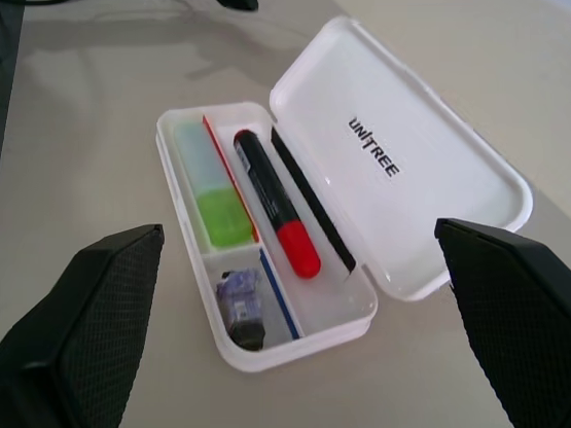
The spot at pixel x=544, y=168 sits 359 millimeters from the camera.
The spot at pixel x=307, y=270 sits 239 millimeters from the camera.
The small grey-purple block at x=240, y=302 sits 211 millimeters from the camera.
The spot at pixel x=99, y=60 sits 379 millimeters from the camera.
